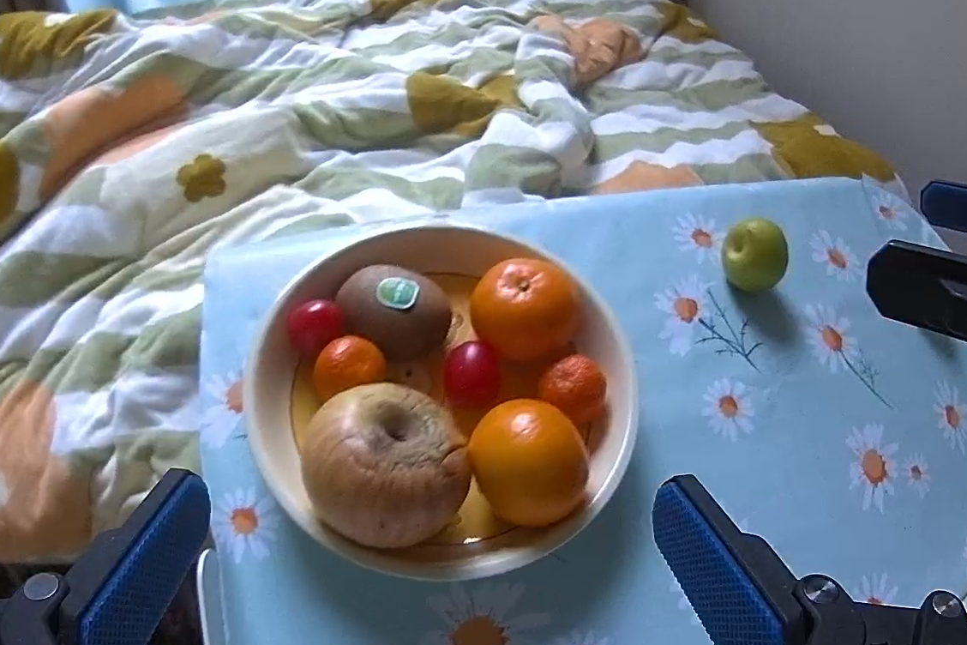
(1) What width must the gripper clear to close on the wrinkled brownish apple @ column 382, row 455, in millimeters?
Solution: My estimate is 67 mm.
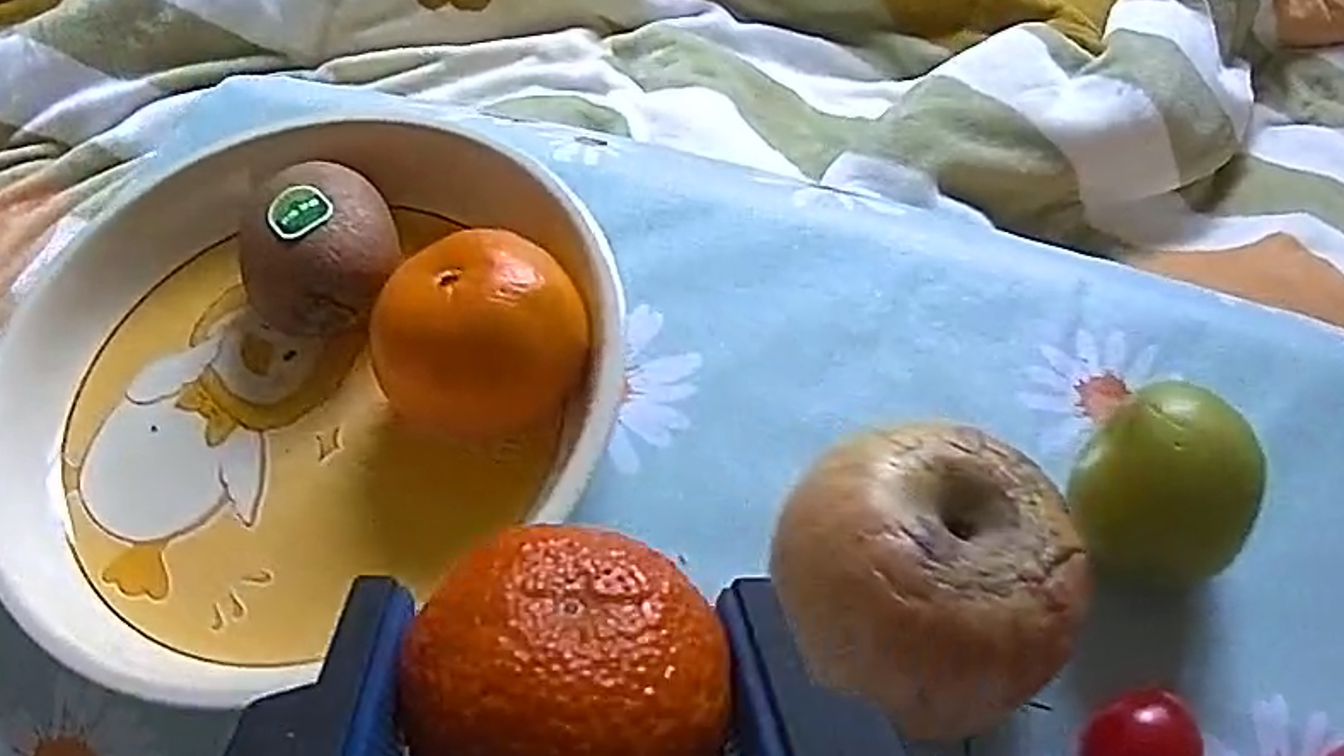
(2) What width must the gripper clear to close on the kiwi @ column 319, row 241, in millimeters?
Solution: My estimate is 49 mm.
